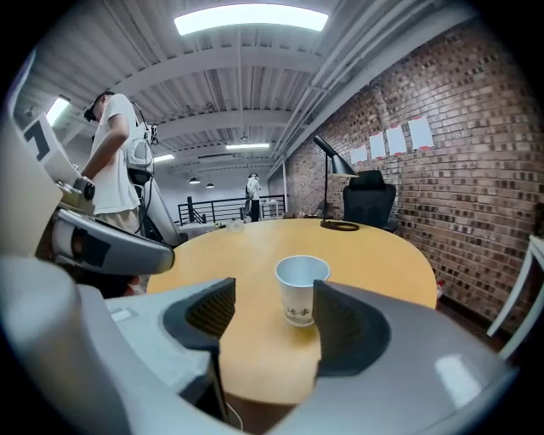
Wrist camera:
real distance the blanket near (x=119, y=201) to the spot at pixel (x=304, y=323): Not in this picture
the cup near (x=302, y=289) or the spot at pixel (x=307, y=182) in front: The cup near (x=302, y=289)
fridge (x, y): No fridge in view
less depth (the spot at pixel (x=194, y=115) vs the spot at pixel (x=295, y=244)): The spot at pixel (x=295, y=244)
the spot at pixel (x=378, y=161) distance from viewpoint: 1.23 metres
